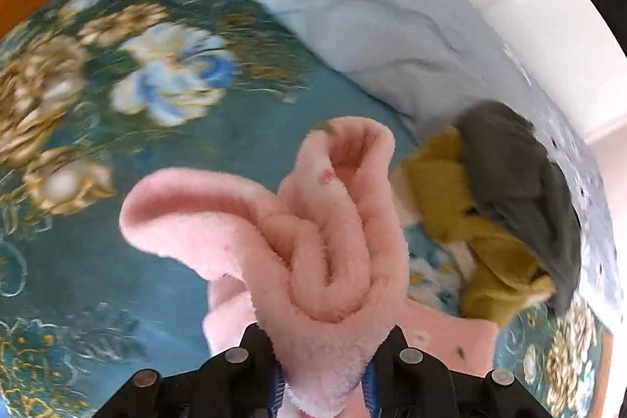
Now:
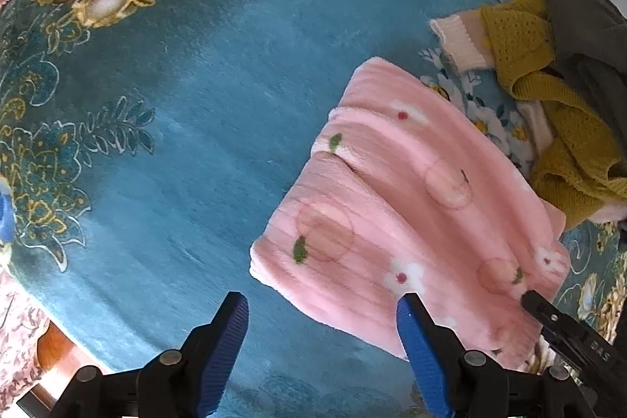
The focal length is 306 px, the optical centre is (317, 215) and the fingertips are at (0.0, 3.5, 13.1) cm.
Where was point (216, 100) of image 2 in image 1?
[198, 310]
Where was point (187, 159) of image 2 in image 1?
[182, 365]
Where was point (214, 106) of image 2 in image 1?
[198, 316]
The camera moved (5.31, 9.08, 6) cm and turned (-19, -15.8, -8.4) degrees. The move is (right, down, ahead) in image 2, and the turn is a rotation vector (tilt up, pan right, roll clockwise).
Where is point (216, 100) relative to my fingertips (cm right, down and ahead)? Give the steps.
In image 1: (198, 310)
Lens distortion: too large to triangulate
Depth by eye ≈ 26.9 cm
Right of the camera ≈ -9.7 cm
Down from the camera ≈ -11.1 cm
From the fingertips = (right, down, depth) - fingertips = (-9.7, -11.1, 26.9) - (0.0, 3.5, 13.1) = (-9.7, -14.6, 13.8) cm
If I closed now, would that point be between the fingertips? no
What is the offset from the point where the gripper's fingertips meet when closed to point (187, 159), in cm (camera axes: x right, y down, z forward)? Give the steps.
In image 1: (182, 365)
Lens distortion: too large to triangulate
Depth by eye ≈ 26.6 cm
Right of the camera ≈ -12.3 cm
Down from the camera ≈ -5.3 cm
From the fingertips = (right, down, depth) - fingertips = (-12.3, -5.3, 26.6) - (0.0, 3.5, 13.1) = (-12.3, -8.8, 13.5) cm
If I closed now, would that point be between the fingertips? no
